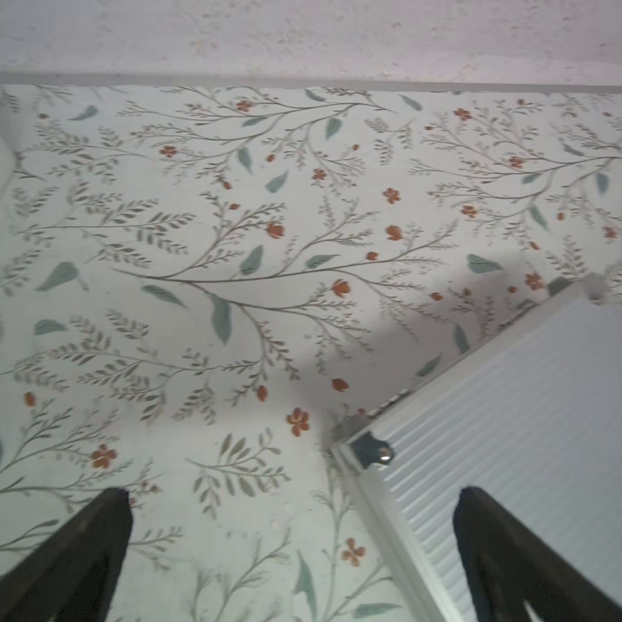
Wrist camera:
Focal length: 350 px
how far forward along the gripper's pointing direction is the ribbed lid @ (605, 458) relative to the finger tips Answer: 73 millimetres.
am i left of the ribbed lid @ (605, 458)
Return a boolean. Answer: True
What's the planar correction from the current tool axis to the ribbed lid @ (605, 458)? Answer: Right: 166 millimetres; down: 67 millimetres.
